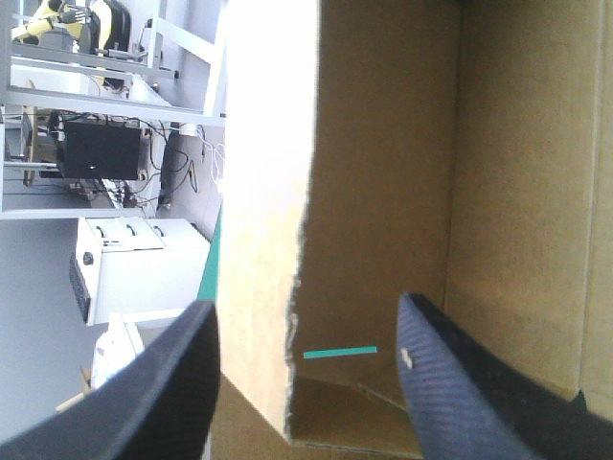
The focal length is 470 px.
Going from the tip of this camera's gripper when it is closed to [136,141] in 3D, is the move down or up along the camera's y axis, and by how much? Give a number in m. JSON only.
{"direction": "up", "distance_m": 0.633}

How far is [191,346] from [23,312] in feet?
13.786

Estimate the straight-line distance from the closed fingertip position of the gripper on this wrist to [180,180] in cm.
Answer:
439.1

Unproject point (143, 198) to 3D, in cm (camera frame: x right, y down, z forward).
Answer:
(-156.1, -7.4, 465.6)

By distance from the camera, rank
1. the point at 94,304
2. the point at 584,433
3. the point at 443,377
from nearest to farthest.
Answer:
1. the point at 584,433
2. the point at 443,377
3. the point at 94,304

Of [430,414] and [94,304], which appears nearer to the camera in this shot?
[430,414]

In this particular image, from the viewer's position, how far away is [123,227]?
3.446 m

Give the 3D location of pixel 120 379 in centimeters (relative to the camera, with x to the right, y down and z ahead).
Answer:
(-3.1, 3.0, 8.1)

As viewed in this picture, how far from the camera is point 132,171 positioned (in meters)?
4.405

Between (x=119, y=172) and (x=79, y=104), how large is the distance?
226.8cm

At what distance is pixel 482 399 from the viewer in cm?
7.2

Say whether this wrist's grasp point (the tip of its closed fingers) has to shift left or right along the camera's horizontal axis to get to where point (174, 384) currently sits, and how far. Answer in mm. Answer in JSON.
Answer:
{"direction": "left", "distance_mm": 24}

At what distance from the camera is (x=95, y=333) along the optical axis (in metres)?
3.692

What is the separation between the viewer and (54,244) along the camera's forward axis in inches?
173.87

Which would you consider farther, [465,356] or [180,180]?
[180,180]

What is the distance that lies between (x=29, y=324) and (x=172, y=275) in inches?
48.45

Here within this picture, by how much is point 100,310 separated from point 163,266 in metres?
0.470

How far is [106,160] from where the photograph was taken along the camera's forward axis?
423.0 cm

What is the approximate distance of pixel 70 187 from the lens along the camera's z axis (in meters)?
5.430

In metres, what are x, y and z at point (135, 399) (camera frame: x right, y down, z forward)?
(-0.026, 0.030, 0.075)

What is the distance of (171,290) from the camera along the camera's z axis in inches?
131.90

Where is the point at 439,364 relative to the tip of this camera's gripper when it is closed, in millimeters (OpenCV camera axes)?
(24, -2, -32)

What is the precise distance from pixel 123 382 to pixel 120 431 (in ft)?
0.052

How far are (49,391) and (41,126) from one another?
2.888 m

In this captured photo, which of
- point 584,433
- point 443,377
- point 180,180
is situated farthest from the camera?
point 180,180

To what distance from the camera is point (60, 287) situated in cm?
398.5

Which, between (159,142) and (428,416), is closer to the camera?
(428,416)
